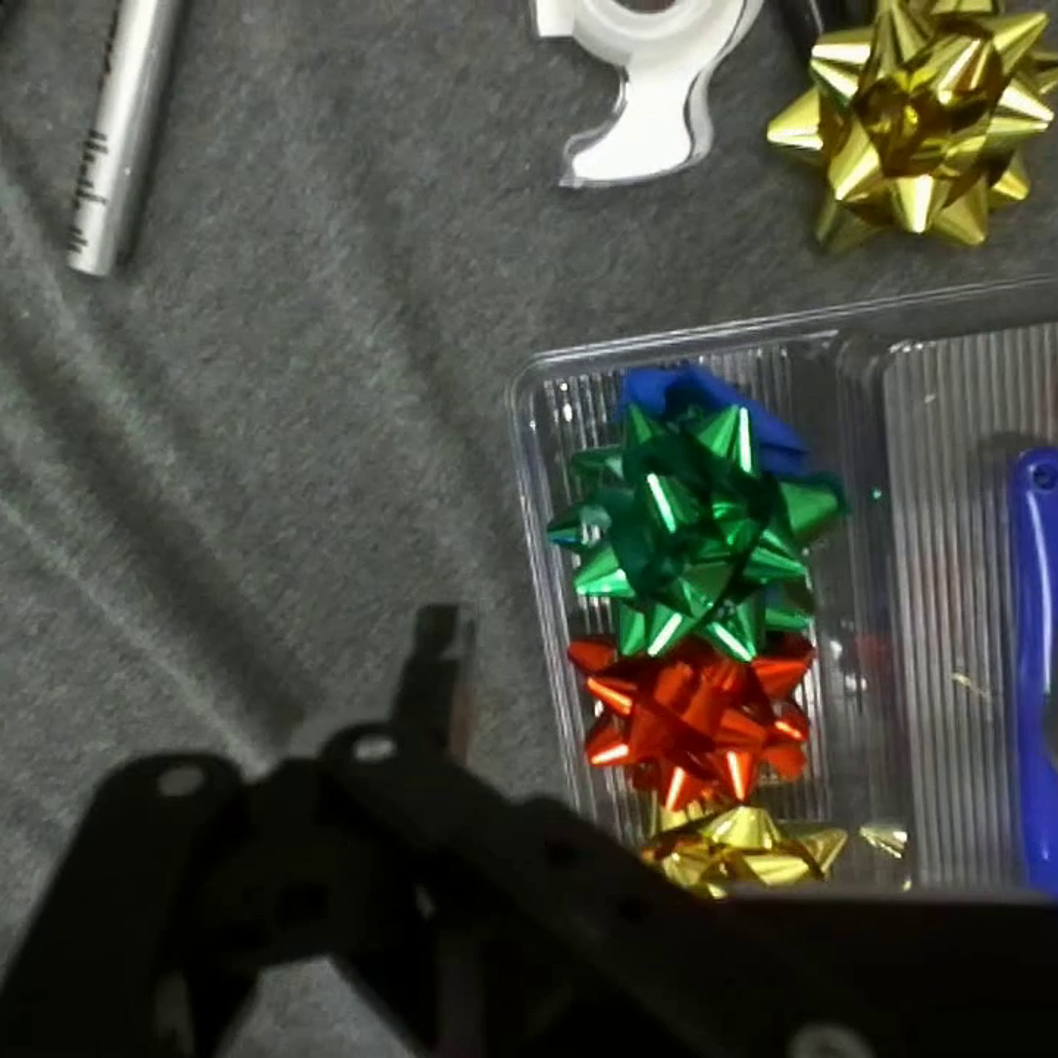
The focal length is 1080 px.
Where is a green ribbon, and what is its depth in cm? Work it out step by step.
Location: (692, 526)
Edge pixels: (550, 524), (817, 537)
Span in the image = sqrt((817 - 550)**2 + (537 - 524)**2) = 267 px
True span ~ 7.3 cm
Distance from the camera = focal length * true span / span in the image = 1080 * 7.3 / 267 = 29.5 cm
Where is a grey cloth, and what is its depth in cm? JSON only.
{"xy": [59, 512], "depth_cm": 29.6}
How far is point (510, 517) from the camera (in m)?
0.31
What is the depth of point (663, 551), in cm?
28.4
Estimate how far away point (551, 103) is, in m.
0.28
